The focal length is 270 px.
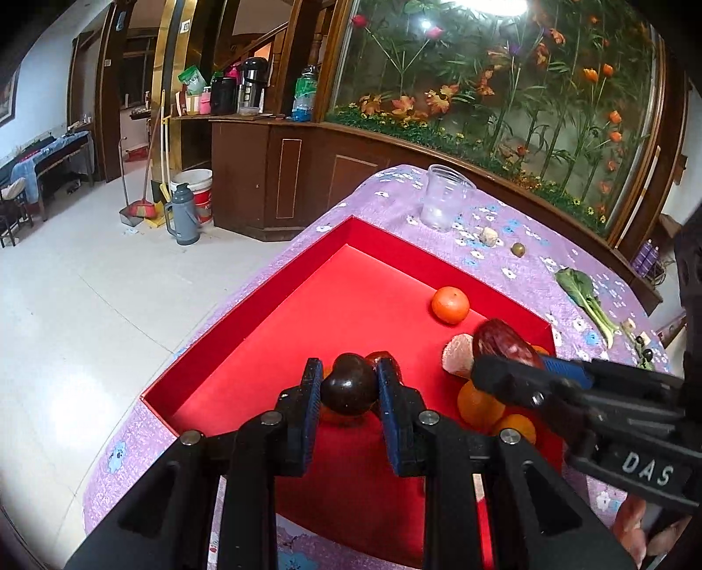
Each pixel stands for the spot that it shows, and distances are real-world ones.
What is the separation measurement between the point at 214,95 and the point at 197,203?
681mm

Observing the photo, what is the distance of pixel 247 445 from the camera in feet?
0.21

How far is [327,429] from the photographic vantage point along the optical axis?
13.8 cm

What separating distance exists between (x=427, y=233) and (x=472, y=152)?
1.09 metres

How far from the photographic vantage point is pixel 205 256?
1367 mm

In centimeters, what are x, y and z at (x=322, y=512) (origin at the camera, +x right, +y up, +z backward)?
(-1.4, -10.9, -10.2)

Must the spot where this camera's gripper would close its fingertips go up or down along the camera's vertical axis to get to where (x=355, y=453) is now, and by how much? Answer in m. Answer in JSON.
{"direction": "down", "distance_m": 0.052}

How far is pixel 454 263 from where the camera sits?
1.044 feet

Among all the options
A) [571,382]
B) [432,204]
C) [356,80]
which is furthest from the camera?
[356,80]

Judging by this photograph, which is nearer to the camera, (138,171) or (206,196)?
(206,196)

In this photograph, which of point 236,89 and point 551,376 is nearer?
point 551,376

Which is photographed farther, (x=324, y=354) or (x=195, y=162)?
(x=195, y=162)

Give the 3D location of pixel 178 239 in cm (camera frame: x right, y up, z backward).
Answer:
(-105.2, 34.5, -138.5)

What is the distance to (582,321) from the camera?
0.960ft

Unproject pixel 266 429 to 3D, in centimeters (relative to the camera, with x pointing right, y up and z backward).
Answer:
(-2.5, -4.1, -7.2)

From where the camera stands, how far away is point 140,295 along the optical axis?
3.508 feet

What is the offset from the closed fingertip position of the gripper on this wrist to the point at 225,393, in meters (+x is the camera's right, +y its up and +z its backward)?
(-0.072, -0.022, -0.006)

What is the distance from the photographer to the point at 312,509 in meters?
0.10

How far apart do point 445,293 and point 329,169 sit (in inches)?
51.50

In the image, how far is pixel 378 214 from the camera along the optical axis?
357 millimetres

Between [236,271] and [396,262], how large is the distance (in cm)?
125.9

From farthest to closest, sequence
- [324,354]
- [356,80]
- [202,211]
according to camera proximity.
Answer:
[202,211]
[356,80]
[324,354]

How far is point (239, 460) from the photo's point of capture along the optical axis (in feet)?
0.19

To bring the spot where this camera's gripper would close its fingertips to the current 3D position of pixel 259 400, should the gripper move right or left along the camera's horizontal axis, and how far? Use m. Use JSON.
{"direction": "left", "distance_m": 0.051}

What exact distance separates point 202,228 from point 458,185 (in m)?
1.69

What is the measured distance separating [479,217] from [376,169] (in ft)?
3.02

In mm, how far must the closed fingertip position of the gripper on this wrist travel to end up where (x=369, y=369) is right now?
21
